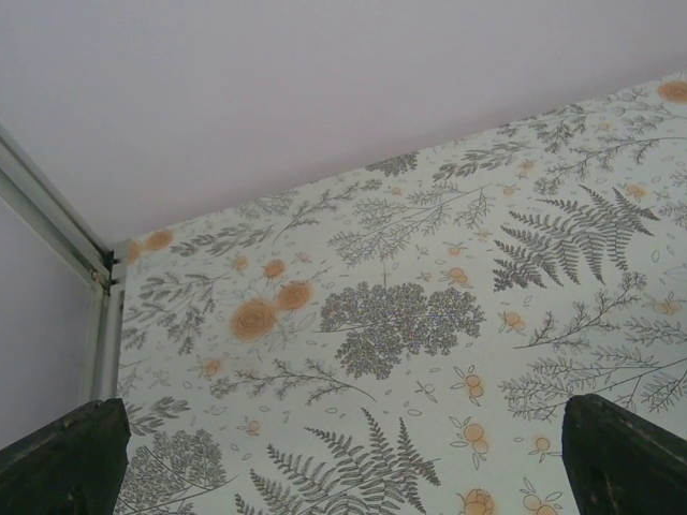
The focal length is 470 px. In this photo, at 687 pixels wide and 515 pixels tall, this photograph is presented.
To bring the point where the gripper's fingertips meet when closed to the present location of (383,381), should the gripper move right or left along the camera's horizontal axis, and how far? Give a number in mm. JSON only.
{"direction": "right", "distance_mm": 30}

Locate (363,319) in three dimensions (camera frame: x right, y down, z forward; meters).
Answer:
(0.016, 0.050, 0.380)

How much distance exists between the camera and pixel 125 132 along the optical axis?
0.42 m

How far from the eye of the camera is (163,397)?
36.5 cm

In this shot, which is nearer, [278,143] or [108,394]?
[108,394]

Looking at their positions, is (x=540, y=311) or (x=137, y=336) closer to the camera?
(x=540, y=311)

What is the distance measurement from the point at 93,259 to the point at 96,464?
1.540 ft

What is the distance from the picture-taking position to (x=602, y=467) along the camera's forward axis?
8.1 centimetres

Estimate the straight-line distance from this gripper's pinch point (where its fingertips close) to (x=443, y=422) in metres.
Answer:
0.24

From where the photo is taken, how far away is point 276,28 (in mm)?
393

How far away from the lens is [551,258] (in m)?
0.39

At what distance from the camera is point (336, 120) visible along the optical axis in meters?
0.47

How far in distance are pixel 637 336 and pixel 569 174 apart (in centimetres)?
17.3

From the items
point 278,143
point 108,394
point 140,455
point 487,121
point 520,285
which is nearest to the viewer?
point 140,455

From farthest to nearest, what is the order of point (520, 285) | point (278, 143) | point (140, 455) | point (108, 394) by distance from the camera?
point (278, 143), point (108, 394), point (520, 285), point (140, 455)

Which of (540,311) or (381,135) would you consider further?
(381,135)

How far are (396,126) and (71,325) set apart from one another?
0.39m

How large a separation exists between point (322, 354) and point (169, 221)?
0.25 metres

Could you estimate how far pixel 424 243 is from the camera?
0.42 meters

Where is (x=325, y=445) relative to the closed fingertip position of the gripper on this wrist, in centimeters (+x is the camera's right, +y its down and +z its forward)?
(-1.2, 9.6, 22.6)

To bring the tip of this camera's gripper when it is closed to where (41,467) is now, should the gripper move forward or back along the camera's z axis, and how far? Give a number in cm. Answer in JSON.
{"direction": "back", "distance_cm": 2.7}

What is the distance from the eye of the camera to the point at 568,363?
329mm

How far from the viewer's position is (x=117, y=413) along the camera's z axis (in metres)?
0.09

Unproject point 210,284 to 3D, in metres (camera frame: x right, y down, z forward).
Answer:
(-0.124, 0.026, 0.431)

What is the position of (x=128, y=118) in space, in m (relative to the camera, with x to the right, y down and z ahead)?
(-0.195, -0.126, 0.414)

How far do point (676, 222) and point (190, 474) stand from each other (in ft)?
1.41

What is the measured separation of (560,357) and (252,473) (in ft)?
0.76
